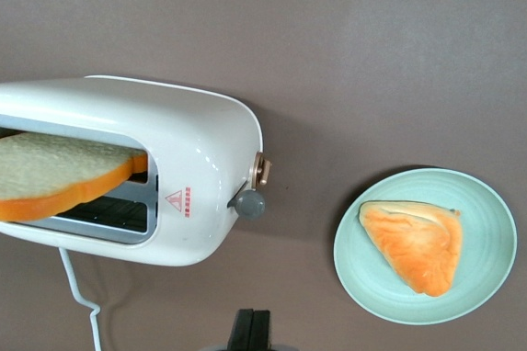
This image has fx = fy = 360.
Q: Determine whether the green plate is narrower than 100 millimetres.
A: No.
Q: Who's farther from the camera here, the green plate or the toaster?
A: Looks like the green plate.
